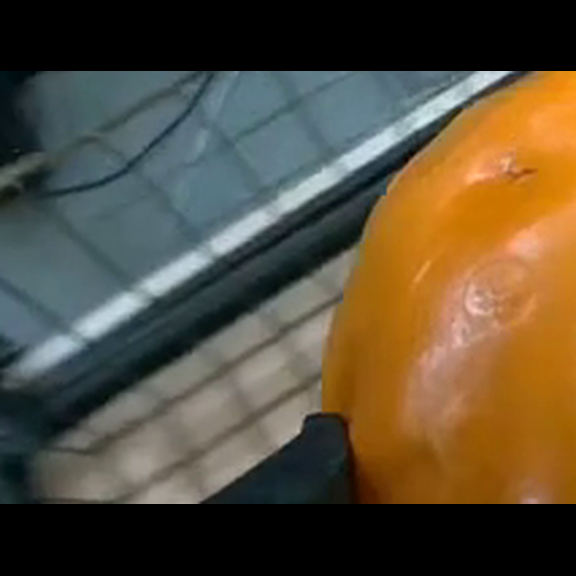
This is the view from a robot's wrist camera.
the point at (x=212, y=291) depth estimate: 37.5 cm
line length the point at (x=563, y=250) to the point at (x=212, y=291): 29.5 cm
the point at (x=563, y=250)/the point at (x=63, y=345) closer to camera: the point at (x=563, y=250)
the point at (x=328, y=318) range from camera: 37.0 cm
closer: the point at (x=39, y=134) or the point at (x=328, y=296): the point at (x=328, y=296)
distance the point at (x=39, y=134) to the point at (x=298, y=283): 129.8 cm
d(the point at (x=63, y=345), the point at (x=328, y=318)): 10.8 cm
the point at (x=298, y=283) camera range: 38.0 cm
